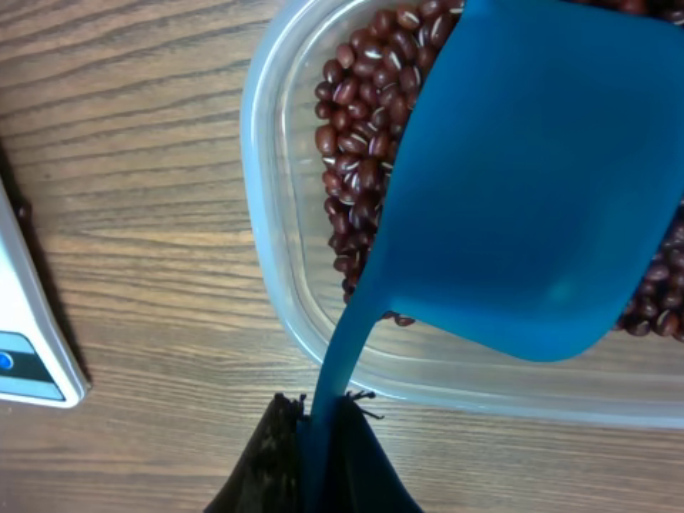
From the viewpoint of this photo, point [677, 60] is 3.7 in away.
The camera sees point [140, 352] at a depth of 9.9 in.
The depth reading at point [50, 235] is 8.9 in.
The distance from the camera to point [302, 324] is 5.1 in.
